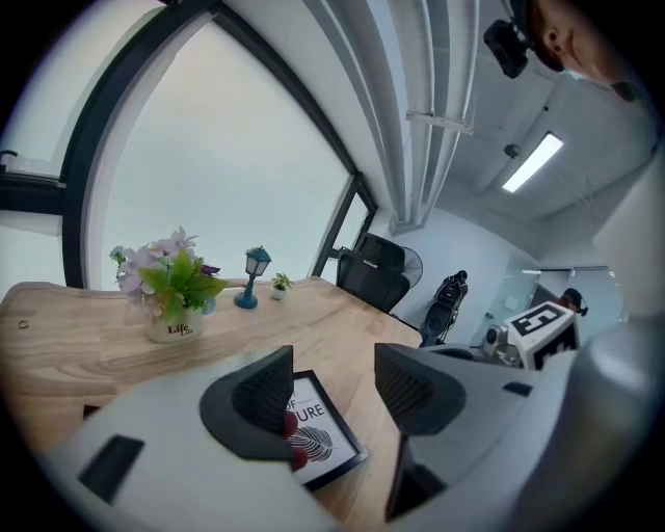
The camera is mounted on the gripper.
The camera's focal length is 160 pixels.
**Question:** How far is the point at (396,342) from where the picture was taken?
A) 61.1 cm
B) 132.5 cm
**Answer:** A) 61.1 cm

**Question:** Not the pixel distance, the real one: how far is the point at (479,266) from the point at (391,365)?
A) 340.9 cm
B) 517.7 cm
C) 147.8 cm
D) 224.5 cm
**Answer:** A) 340.9 cm

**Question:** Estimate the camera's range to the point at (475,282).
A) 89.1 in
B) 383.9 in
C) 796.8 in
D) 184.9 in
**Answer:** A) 89.1 in

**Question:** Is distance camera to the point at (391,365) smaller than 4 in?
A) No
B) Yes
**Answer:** B) Yes

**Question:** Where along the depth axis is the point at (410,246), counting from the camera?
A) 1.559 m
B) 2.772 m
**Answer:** B) 2.772 m

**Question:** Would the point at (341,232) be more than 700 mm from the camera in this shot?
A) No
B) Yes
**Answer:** B) Yes

